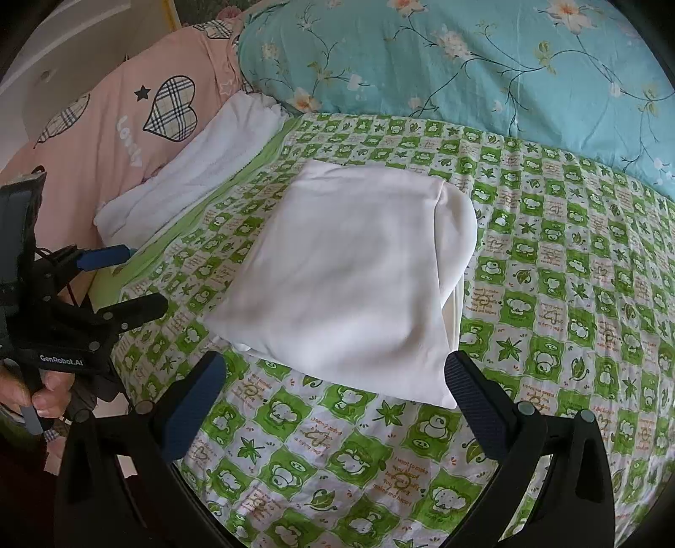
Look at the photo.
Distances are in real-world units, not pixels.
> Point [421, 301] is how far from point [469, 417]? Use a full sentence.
Taking depth into account, point [469, 417] and point [421, 301] are 140 mm apart.
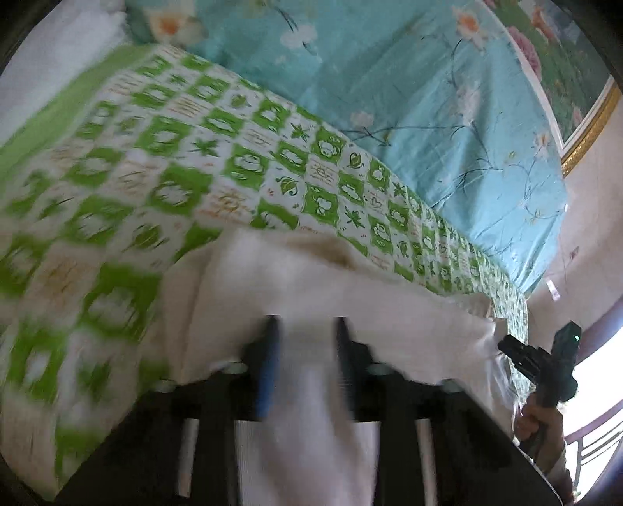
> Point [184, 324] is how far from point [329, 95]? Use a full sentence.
Taking depth into account, point [329, 95] and point [184, 324] are 311 mm apart.
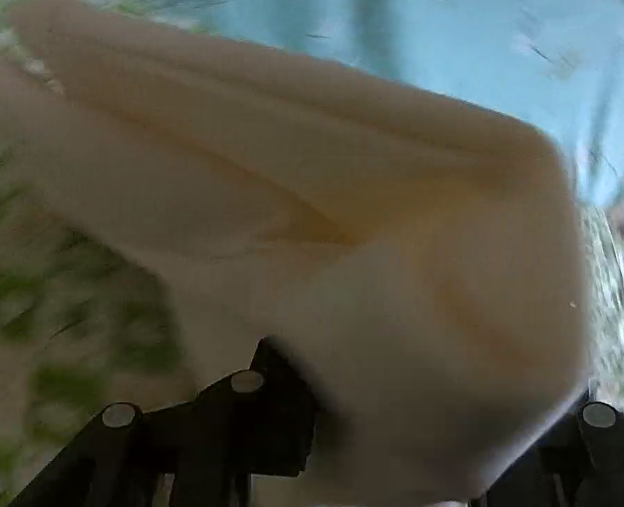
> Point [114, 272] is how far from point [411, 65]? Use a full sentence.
Taking depth into account, point [411, 65] and point [114, 272] are 418 mm apart.
